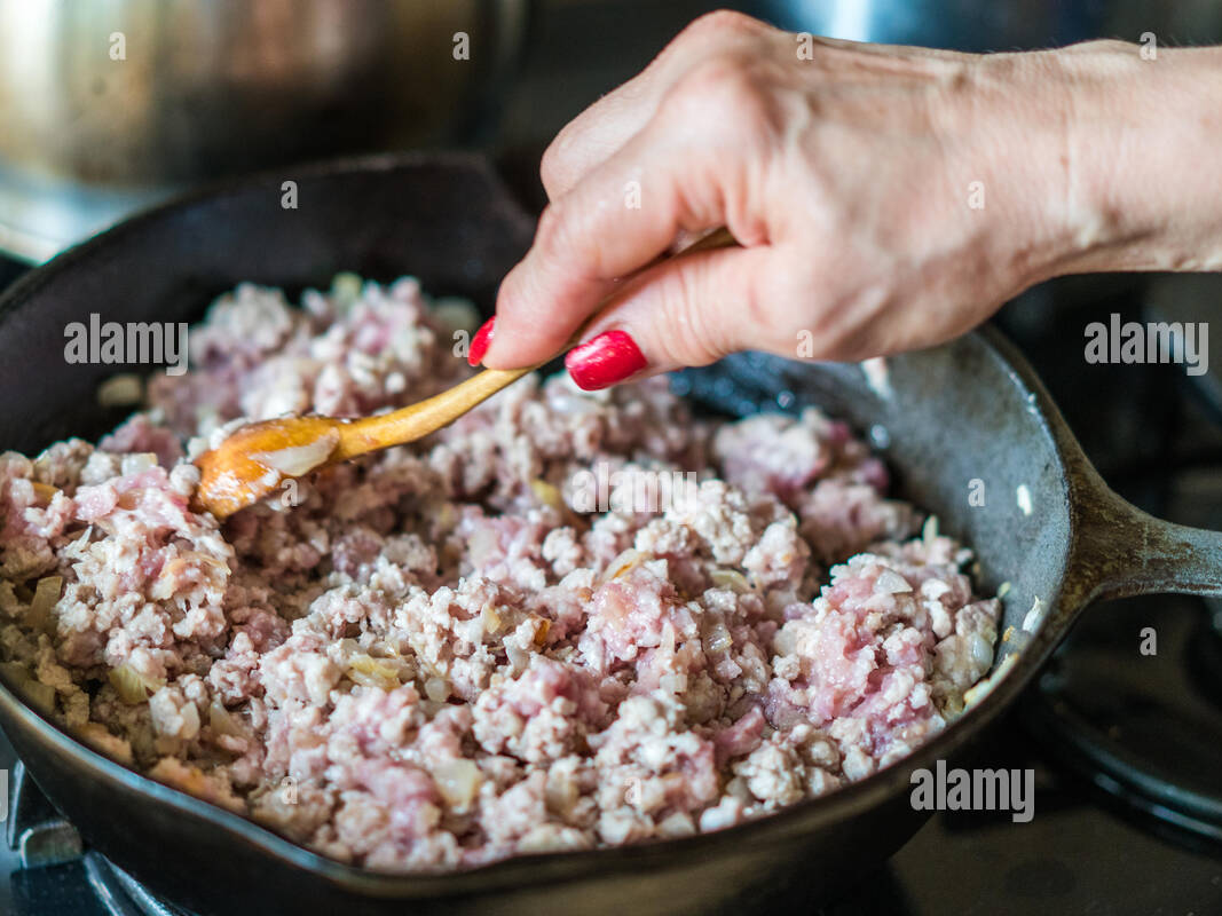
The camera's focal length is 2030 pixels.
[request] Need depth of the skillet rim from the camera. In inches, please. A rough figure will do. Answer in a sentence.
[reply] From the viewpoint of this photo, the skillet rim is 16 inches away.
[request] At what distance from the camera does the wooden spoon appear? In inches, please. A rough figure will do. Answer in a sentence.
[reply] The depth of the wooden spoon is 20 inches.
